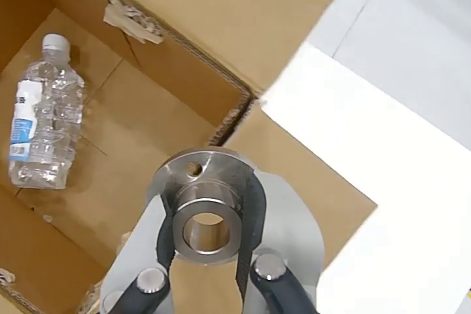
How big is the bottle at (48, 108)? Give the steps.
Actual size: about 18.0 cm
Edge pixels: (37, 187), (59, 34)
Size in the image = sqrt((59 - 37)^2 + (187 - 34)^2) = 155 px
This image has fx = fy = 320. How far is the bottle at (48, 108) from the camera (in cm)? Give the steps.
Distance from the camera = focal length * actual size / size in the image = 320 * 18.0 / 155 = 37.2 cm
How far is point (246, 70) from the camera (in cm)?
23.6
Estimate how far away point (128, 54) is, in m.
0.371
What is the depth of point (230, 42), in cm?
23.5
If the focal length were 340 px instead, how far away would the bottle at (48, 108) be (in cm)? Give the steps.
Distance from the camera = focal length * actual size / size in the image = 340 * 18.0 / 155 = 39.5 cm
